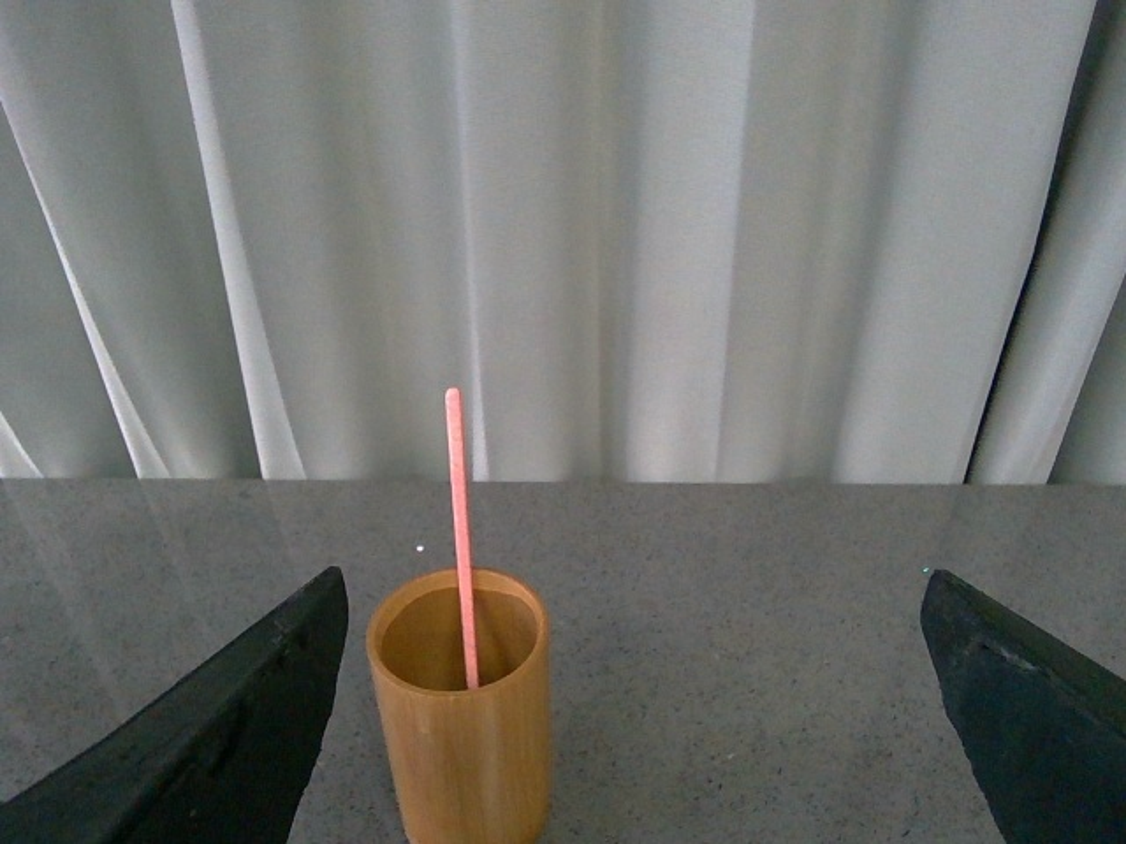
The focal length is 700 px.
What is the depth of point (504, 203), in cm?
51.4
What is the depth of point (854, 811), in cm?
36.9
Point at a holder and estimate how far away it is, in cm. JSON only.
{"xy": [461, 721], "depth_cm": 28.8}
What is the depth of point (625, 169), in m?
0.522
